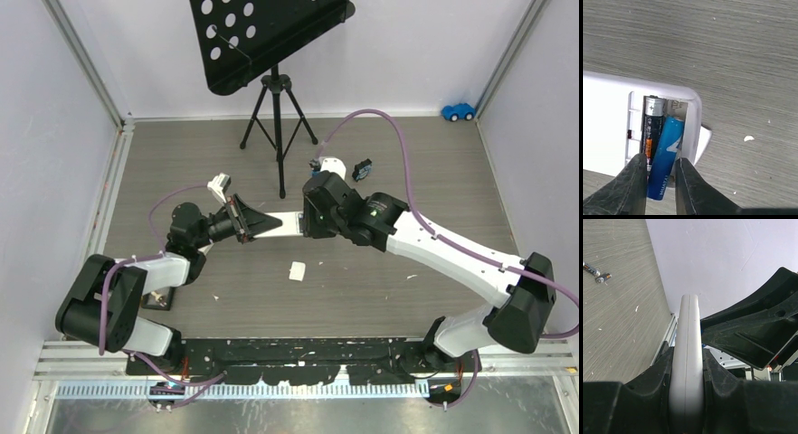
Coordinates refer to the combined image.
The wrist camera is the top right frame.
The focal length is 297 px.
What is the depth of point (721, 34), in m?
0.310
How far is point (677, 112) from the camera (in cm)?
14.4
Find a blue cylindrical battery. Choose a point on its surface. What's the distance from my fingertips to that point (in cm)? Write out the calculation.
Where the fingertips would meet: at (659, 164), depth ≈ 14.9 cm
Blue cylindrical battery: at (664, 157), depth ≈ 14.5 cm
Forward = object depth - fingertip depth = 14.5 - 14.9 = -0.4 cm
Right of the fingertips ≈ 0.2 cm
Down from the fingertips ≈ -0.3 cm
Distance = sqrt(forward^2 + right^2 + down^2) = sqrt((-0.4)^2 + 0.2^2 + (-0.3)^2) = 0.5 cm
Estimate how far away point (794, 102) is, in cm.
29.9
